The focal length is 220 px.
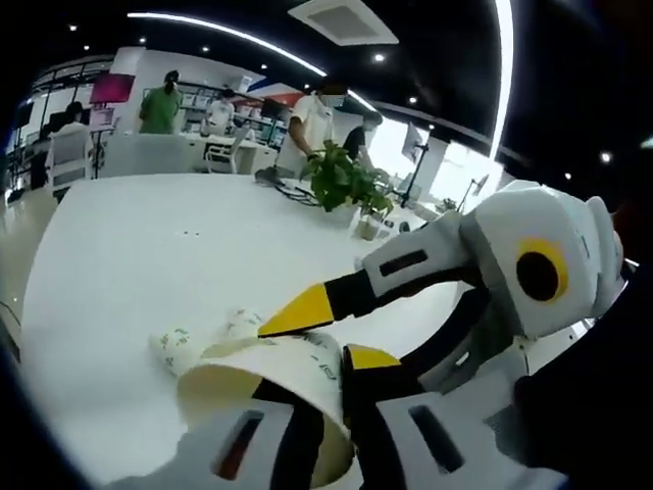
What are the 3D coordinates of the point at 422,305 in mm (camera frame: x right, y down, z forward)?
(263, 178, 563)

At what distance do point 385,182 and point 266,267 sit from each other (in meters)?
0.605

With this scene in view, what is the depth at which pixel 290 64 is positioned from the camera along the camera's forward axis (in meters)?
3.771

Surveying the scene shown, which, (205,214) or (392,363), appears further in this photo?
(205,214)

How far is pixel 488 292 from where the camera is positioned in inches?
4.03

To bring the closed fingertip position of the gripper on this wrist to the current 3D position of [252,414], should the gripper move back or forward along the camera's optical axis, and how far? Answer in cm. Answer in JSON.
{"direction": "back", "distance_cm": 7.7}

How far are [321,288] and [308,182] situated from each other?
1437mm

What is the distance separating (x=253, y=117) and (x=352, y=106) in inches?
101.05

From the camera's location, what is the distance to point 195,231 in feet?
1.611

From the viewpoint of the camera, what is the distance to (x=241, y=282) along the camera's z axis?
1.337ft

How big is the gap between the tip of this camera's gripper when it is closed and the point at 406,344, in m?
0.363

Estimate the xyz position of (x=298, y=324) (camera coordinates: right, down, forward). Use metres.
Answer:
(-0.019, 0.046, 0.116)

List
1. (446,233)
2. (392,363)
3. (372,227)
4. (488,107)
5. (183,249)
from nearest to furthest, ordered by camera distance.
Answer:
(392,363) → (446,233) → (183,249) → (372,227) → (488,107)

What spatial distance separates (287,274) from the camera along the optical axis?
1.607 feet

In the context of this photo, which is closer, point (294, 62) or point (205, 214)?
point (205, 214)

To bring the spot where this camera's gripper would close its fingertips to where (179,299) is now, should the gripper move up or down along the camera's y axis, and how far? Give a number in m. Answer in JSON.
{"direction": "down", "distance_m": 0.047}

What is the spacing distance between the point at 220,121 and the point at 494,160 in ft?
18.166

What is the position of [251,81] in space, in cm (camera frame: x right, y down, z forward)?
(-188.0, -382.0, 372.9)

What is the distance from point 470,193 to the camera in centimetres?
287.0

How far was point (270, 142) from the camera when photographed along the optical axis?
150.31 inches

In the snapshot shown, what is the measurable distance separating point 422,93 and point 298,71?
121.56 inches

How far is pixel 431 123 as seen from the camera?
4271mm

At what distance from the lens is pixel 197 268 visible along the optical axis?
383 mm

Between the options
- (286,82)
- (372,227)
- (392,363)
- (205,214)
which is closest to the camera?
(392,363)

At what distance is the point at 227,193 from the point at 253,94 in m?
4.827

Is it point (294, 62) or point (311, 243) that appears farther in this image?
point (294, 62)

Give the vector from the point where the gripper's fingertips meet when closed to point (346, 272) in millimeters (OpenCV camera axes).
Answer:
(44, 27, 469)
